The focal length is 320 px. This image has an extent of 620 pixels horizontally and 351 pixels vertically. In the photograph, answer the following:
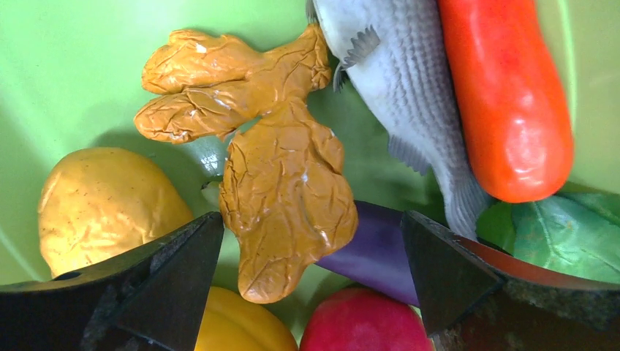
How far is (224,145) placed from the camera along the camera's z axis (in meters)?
0.17

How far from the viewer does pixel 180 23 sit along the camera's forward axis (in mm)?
154

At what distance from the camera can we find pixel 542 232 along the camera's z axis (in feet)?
0.52

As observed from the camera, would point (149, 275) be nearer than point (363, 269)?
Yes

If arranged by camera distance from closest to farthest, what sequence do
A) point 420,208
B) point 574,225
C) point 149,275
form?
point 149,275 < point 574,225 < point 420,208

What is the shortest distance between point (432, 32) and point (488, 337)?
0.12 metres

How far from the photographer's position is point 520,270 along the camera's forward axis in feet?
0.25

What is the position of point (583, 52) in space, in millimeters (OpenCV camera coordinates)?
(114, -53, 132)

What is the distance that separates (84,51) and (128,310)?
0.14 m

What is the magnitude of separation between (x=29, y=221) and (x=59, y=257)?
0.04 meters

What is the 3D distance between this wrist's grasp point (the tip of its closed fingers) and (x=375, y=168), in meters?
0.06

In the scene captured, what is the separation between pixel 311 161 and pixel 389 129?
0.139 feet

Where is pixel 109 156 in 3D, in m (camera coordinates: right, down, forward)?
(-0.091, -0.010, 0.139)

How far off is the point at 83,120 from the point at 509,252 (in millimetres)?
233

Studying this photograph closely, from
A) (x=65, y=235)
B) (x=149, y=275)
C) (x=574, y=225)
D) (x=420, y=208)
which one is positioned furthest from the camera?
(x=420, y=208)

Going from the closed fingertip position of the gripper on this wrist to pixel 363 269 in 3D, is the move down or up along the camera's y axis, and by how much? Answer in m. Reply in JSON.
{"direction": "down", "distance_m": 0.028}

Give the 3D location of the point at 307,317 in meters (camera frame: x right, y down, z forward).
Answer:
(-0.004, 0.092, 0.209)

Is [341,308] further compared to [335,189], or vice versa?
[341,308]

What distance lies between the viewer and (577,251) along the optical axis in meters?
0.16

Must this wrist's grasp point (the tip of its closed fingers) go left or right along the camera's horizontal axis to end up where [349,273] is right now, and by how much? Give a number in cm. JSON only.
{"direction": "right", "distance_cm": 2.0}

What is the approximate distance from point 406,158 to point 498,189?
46 millimetres

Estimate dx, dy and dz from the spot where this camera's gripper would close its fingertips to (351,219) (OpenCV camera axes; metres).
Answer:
(0.018, 0.000, -0.007)

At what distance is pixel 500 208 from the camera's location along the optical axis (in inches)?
6.69

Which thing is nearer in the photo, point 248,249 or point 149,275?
point 149,275

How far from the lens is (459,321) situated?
0.299 feet

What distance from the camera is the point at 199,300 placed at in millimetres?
121

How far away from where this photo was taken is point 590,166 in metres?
0.15
